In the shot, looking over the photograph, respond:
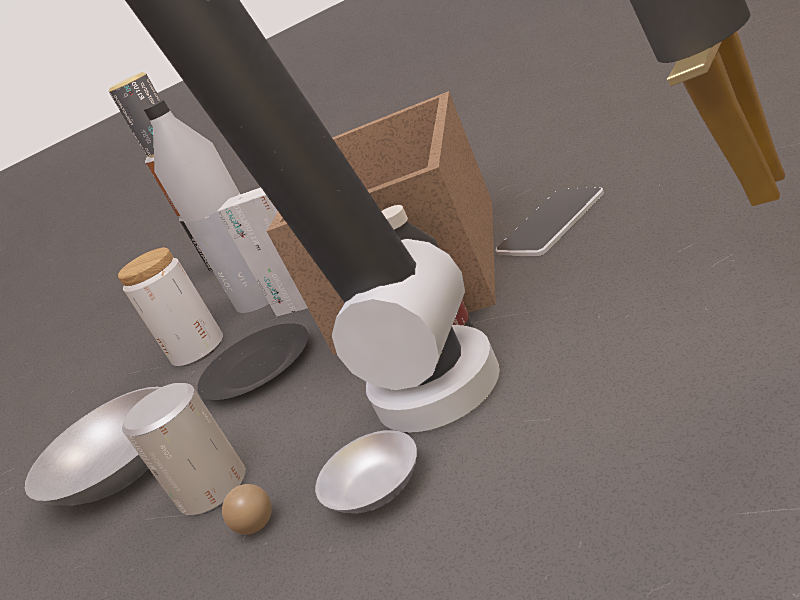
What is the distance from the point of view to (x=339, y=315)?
2.213ft

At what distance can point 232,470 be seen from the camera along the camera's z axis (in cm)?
74.6

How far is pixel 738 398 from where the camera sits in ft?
1.92

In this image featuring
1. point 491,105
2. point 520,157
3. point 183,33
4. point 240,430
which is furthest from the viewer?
point 491,105

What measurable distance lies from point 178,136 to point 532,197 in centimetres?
48.5

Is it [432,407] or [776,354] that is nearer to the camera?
[776,354]

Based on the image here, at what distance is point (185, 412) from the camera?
70.7cm

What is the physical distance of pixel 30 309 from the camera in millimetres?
1655

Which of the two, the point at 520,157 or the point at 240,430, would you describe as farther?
the point at 520,157

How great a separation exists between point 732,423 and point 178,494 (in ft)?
1.60

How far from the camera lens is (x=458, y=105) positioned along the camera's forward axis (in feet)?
5.42

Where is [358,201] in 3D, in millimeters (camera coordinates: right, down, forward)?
(-35, -83, 656)

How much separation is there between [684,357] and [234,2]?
0.46 meters

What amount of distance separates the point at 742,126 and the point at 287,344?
612 millimetres

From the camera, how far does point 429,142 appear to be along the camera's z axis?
1072 millimetres

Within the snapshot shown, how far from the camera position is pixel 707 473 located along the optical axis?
0.54 meters

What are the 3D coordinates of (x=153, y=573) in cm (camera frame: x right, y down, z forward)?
(-22.0, 24.4, 69.6)
